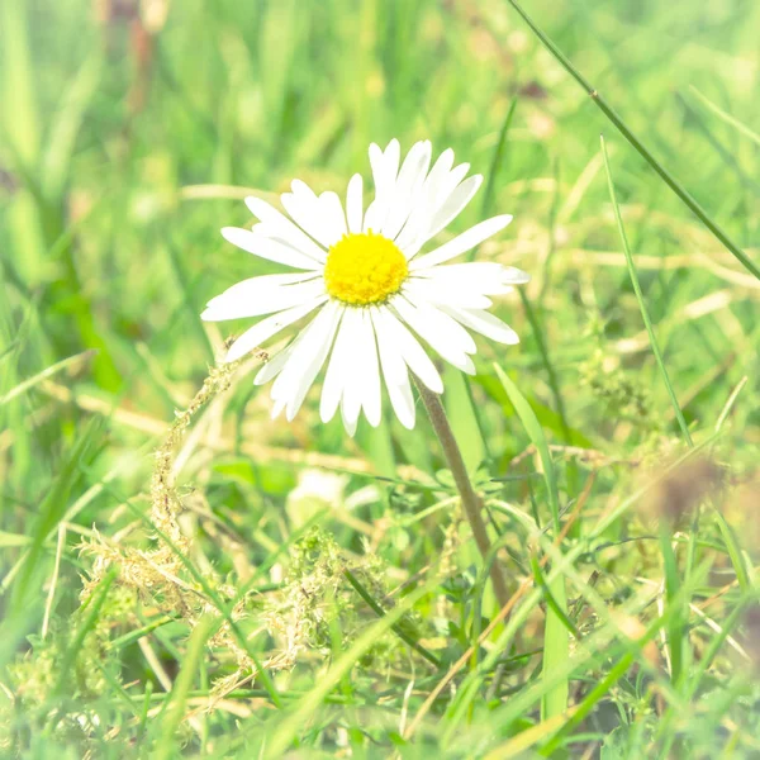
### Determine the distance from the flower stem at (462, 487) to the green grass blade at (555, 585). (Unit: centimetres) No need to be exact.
~1 centimetre

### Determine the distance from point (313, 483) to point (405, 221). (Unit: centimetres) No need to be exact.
~3 centimetres

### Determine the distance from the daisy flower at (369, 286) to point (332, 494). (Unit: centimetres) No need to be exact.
~3 centimetres

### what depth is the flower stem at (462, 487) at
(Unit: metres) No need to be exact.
~0.11 metres

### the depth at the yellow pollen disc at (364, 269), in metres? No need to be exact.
~0.11 metres

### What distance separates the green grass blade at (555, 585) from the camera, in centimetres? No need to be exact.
~11 centimetres

